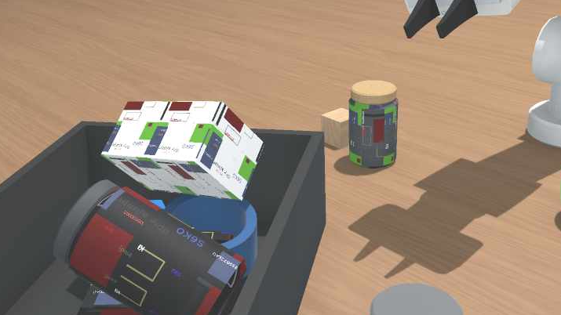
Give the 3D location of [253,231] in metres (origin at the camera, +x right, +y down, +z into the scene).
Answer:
(-0.027, 0.072, 0.635)

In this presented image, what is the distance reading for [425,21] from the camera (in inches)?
26.97

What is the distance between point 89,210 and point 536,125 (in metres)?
0.693

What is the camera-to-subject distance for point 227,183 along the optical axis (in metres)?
0.617

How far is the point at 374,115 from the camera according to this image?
2.878ft

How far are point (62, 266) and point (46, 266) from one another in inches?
0.65

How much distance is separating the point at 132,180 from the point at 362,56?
737 mm

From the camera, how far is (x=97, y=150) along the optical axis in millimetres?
804

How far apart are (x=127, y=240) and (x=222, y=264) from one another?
0.078 meters

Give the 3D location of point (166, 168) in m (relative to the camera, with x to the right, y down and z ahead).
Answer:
(-0.108, 0.011, 0.626)

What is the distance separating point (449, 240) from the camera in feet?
2.438

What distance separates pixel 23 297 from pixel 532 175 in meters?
0.645

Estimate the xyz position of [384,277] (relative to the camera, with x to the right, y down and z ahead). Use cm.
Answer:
(10.8, 12.6, 68.4)

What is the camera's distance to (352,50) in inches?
57.03

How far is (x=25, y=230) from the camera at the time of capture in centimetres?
68.2

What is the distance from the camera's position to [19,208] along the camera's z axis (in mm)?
670

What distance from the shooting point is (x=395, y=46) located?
1.460 metres
